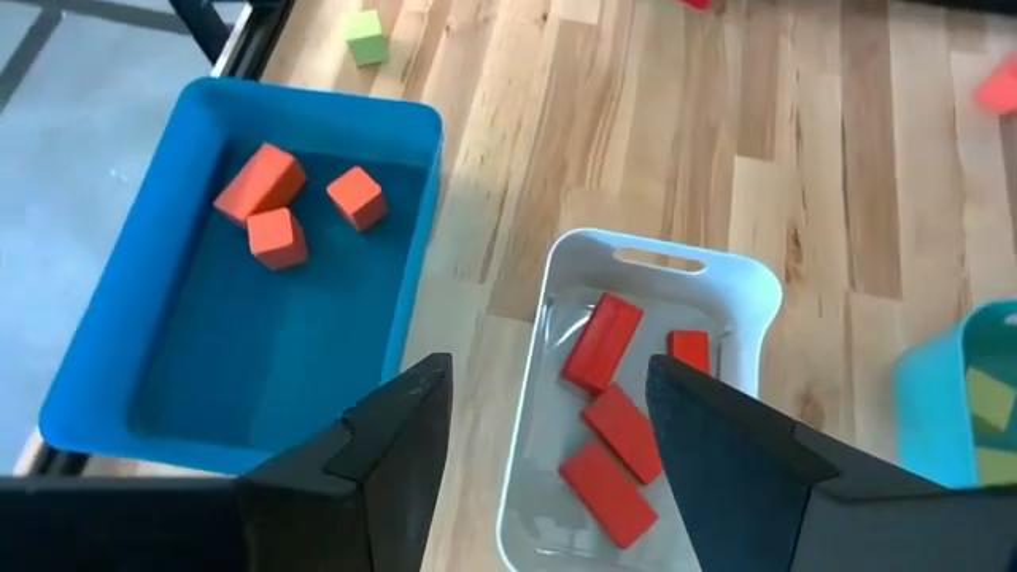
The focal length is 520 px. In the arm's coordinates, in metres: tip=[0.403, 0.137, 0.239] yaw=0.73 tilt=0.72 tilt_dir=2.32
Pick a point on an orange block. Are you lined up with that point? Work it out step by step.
Orange block: pixel (270, 180)
Where the gripper would land, going straight down: (534, 455)
Gap right in the picture: about -0.187 m
Gap up in the picture: about 0.186 m
Picture right, in the arm's axes = (cos(yaw), sin(yaw)) = (cos(0.73), sin(0.73)) = (0.745, 0.667)
Picture up, in the arm's axes = (-sin(yaw), cos(yaw)) = (-0.667, 0.745)
Move = gap right * picture right + gap up * picture up = -0.187 * (0.745, 0.667) + 0.186 * (-0.667, 0.745) = (-0.263, 0.014) m
Goal = tip + move = (0.403, 0.137) + (-0.263, 0.014) = (0.140, 0.151) m
Distance to move = sqrt((-0.263)^2 + 0.014^2) = 0.263 m
Lined up (within 0.02 m)? 0.263 >= 0.02, so no
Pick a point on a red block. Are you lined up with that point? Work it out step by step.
Red block: pixel (606, 490)
Where the gripper would land, going straight down: (534, 455)
Gap right in the picture: about 0.044 m
Gap up in the picture: about -0.022 m
Picture right, in the arm's axes = (cos(yaw), sin(yaw)) = (cos(0.73), sin(0.73)) = (0.745, 0.667)
Picture up, in the arm's axes = (-sin(yaw), cos(yaw)) = (-0.667, 0.745)
Move = gap right * picture right + gap up * picture up = 0.044 * (0.745, 0.667) + (-0.022) * (-0.667, 0.745) = (0.047, 0.013) m
Goal = tip + move = (0.403, 0.137) + (0.047, 0.013) = (0.450, 0.150) m
Distance to move = sqrt(0.047^2 + 0.013^2) = 0.049 m
Lined up (within 0.02 m)? 0.049 >= 0.02, so no
